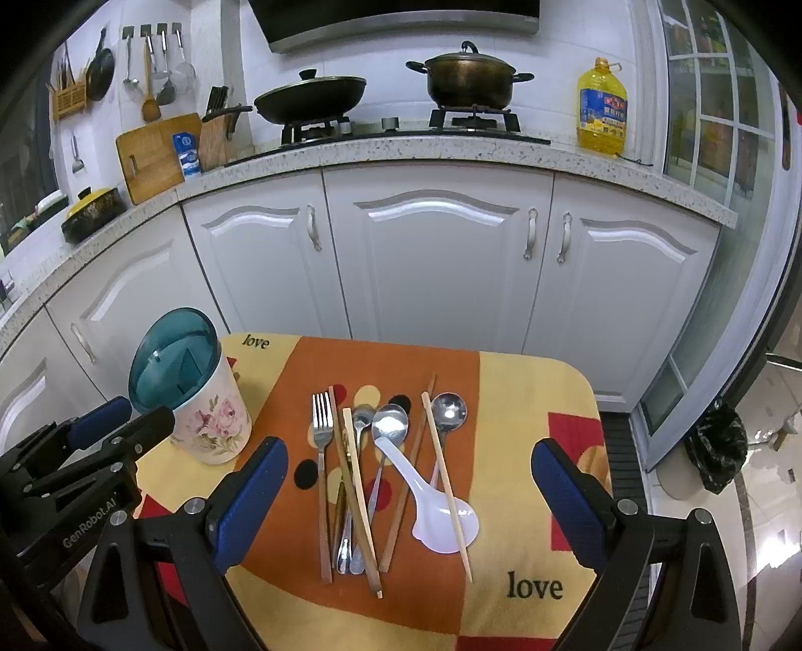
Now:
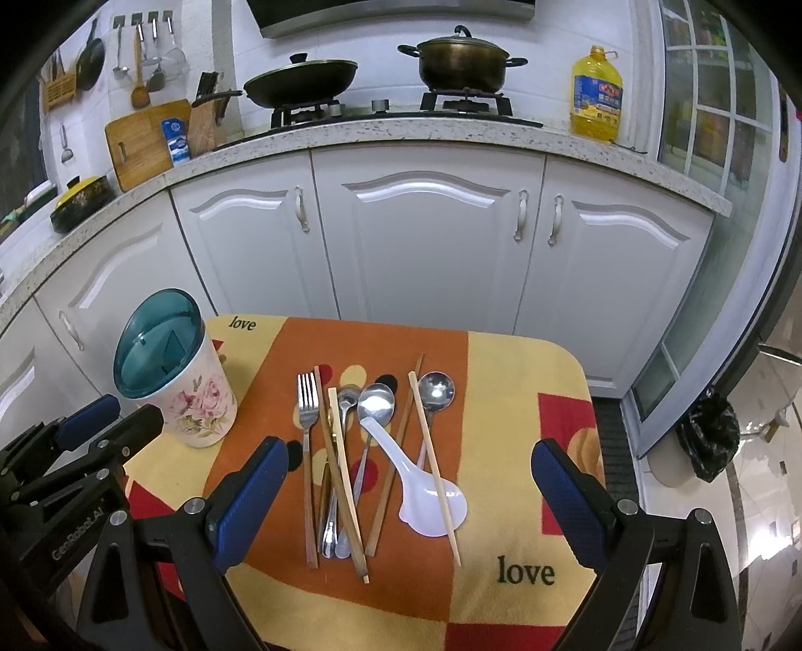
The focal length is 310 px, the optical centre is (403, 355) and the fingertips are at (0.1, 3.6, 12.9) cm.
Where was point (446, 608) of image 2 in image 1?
[457, 621]
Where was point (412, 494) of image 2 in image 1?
[425, 511]
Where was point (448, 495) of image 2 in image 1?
[460, 513]
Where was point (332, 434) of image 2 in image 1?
[347, 454]
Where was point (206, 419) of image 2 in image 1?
[221, 438]
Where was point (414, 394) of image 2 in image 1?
[427, 414]
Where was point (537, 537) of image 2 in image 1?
[546, 552]
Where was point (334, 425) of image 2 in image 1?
[348, 445]
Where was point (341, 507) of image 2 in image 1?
[355, 524]
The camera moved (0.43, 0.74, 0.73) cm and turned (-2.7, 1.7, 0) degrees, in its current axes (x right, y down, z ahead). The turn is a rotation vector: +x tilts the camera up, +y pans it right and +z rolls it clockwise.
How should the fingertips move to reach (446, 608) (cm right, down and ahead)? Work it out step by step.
In image 1: (457, 621)
Lens distortion: too large to triangulate
Depth ~ 18.2 cm
Right of the camera ~ 3.4 cm
Down from the camera ~ 20.0 cm
Offset = (right, down, depth) - fingertips = (3.4, 20.0, 18.2) - (0.1, 3.6, 12.9) = (3.3, 16.4, 5.3) cm
Between the fingers? no
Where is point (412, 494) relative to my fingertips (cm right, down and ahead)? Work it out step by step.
In image 1: (425, 511)
Lens distortion: small
Corrected for the turn = (425, 511) rotated by (2.7, -1.7, 0) degrees = (415, 493)
Shift in x = 415 - 412 = 3 px, too small to triangulate
Depth ~ 25.1 cm
Right of the camera ~ 0.8 cm
Down from the camera ~ 12.1 cm
Offset = (right, down, depth) - fingertips = (0.8, 12.1, 25.1) - (0.1, 3.6, 12.9) = (0.7, 8.5, 12.2) cm
Between the fingers? no
